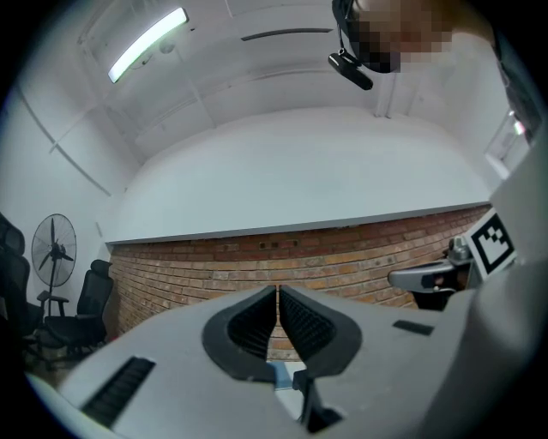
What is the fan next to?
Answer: The fan is next to a black office chair.
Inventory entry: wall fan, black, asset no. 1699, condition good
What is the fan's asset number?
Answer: The fan's asset number is 1699.
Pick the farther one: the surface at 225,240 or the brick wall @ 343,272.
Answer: surface at 225,240
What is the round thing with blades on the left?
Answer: A fan
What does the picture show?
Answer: A fisheye view past a gripper's dark jaws shows a white room with a brick lower wall, a fan and black chairs on the left, and a partly visible person at the upper right.
